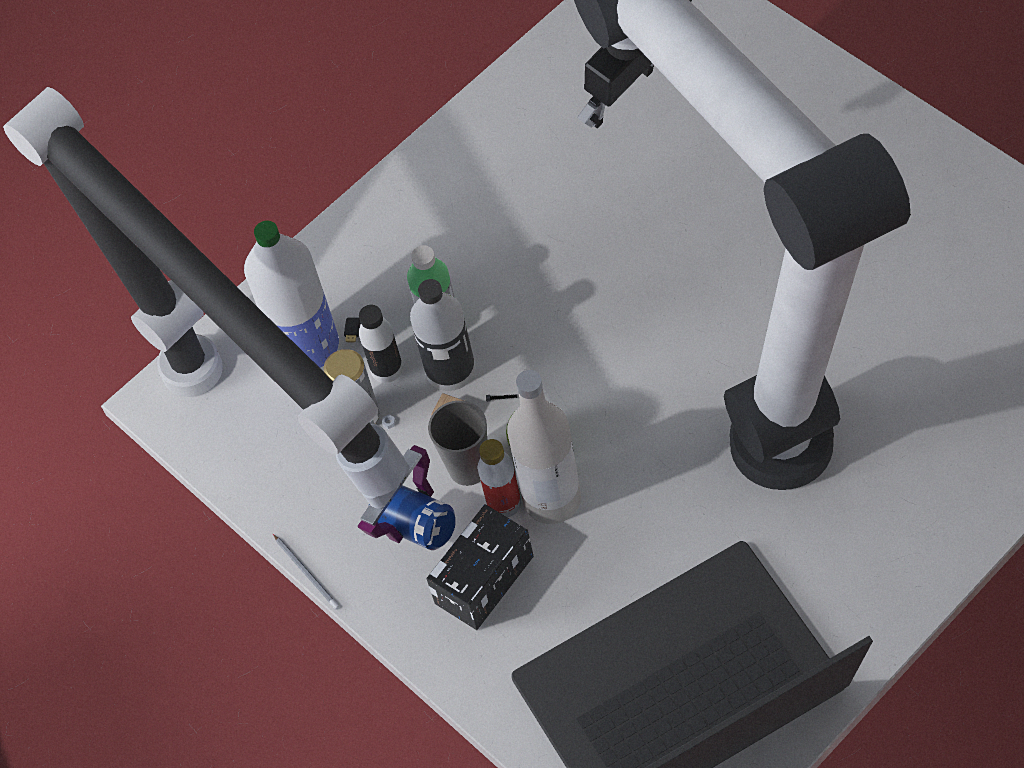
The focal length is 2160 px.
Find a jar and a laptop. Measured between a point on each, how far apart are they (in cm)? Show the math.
Jar: pixel (420, 518), depth ≈ 267.4 cm
Laptop: pixel (685, 672), depth ≈ 265.2 cm
Offset in the image plane ≈ 37.6 cm
Depth offset = 267.4 - 265.2 = 2.2 cm
Distance = √(offset in the image plane² + depth offset²) = √(37.6² + 2.2²) = 37.7 cm
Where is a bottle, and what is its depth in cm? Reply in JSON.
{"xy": [379, 345], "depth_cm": 284.2}
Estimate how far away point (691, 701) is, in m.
2.633
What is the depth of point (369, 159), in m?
3.874
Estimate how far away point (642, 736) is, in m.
2.617
